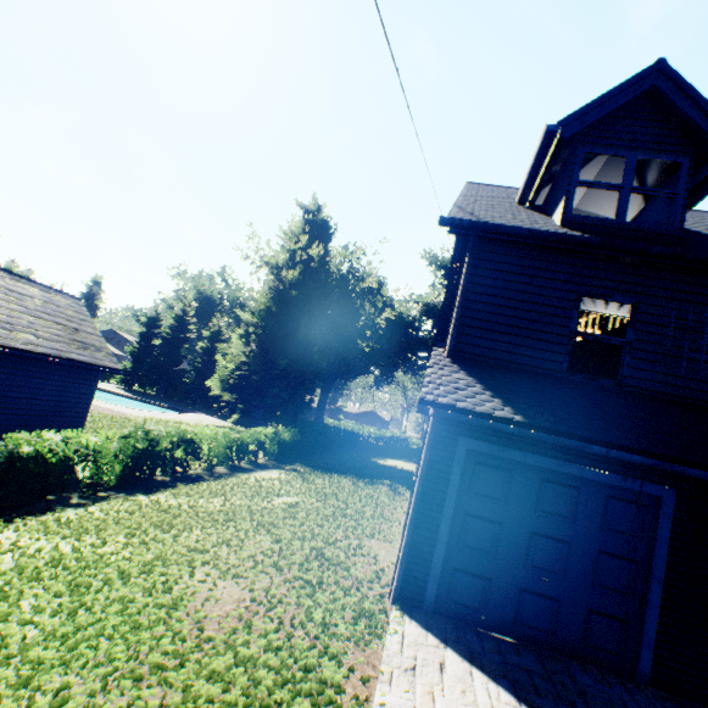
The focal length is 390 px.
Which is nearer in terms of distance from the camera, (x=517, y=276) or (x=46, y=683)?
(x=46, y=683)

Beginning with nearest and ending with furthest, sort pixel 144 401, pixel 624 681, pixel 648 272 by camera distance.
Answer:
1. pixel 624 681
2. pixel 648 272
3. pixel 144 401

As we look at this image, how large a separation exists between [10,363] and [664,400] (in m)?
15.9

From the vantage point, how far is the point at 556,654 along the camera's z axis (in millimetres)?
5981

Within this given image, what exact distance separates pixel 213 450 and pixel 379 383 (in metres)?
55.7

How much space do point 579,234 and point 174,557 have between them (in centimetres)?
943

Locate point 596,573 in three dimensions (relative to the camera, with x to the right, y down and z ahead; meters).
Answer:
(3.95, 3.58, 6.13)

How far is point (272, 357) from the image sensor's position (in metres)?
37.6

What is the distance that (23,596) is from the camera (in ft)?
17.5

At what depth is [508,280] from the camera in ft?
23.9

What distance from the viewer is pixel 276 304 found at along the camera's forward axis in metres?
38.0

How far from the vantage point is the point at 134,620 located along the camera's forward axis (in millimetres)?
5030

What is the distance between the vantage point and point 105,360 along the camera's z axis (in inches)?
572

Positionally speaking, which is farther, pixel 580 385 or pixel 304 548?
pixel 304 548

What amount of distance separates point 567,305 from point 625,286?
1.04 meters

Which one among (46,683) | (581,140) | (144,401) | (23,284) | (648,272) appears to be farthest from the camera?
(144,401)

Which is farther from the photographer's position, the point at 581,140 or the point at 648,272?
the point at 581,140

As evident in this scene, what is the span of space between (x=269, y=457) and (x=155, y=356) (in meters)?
37.7

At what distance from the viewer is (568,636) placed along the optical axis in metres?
6.03

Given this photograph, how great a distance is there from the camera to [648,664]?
5.72m

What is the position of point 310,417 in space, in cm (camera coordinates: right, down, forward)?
(-834, 1223, 7412)

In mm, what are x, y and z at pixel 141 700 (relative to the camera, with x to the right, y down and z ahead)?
(-2143, 3505, 3863)

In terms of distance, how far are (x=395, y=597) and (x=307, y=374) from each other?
3472cm
